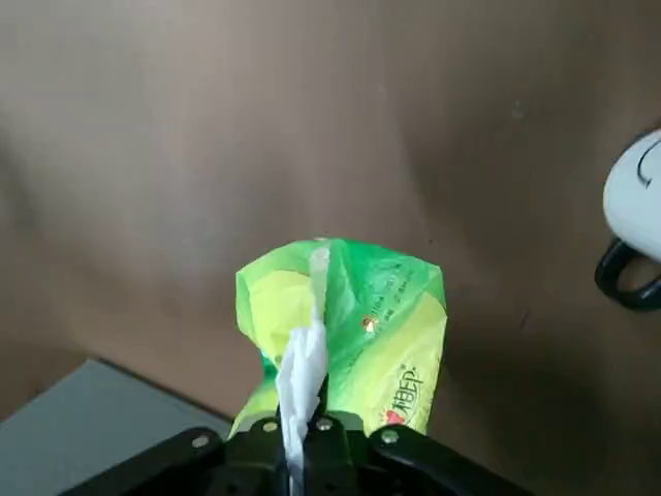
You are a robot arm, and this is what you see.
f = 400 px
Find a tissue and give the pixel.
<345, 320>
